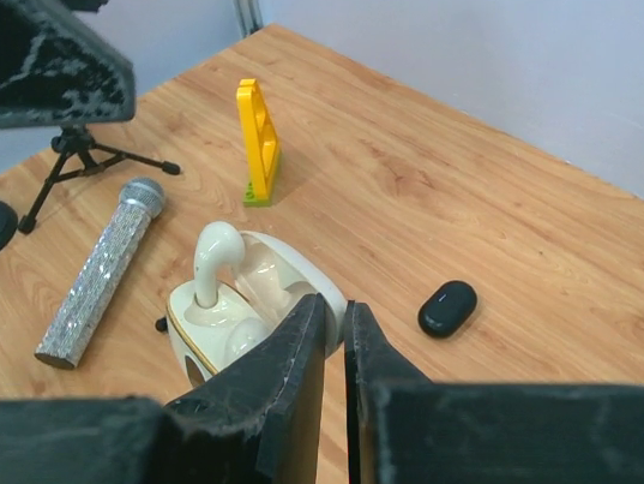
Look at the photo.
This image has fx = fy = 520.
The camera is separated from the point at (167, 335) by 524 mm.
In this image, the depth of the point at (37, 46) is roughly 98 mm.
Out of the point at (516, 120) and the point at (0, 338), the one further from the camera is the point at (516, 120).
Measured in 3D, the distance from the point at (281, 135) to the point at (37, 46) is 617 mm.
